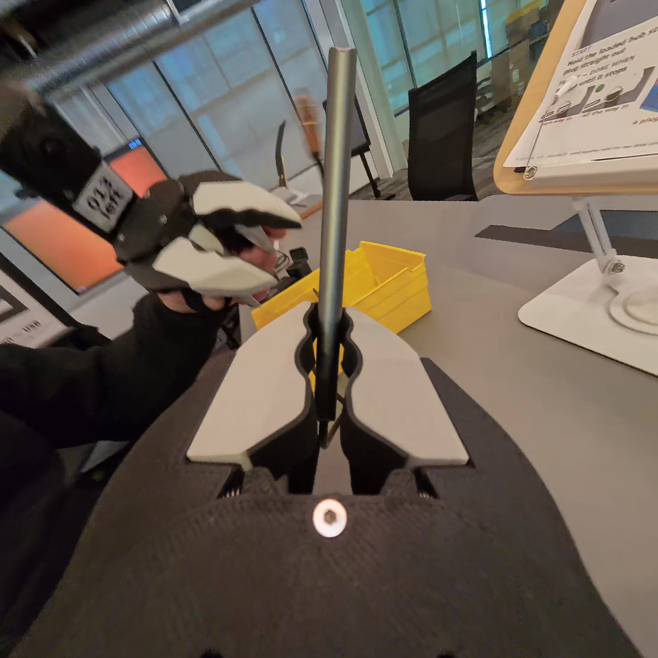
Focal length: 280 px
Query: The hub seen at [336, 178] — depth in metres?
Result: 0.10 m
Query: Which one's nearer, the spot at [281, 73] or the spot at [540, 183]?
Result: the spot at [540, 183]
Query: camera distance: the spot at [83, 301] less than the spot at [344, 142]?
Result: no
Query: what is distance between the spot at [344, 142] and the spot at [394, 151]
In metres, please.
Result: 5.71 m
Query: Distance of the spot at [74, 324] relative to the hub seen at [336, 178] in metres?
Result: 0.84 m
Query: How far from the spot at [266, 98] is the spot at [540, 183] in metres?
Result: 5.33 m
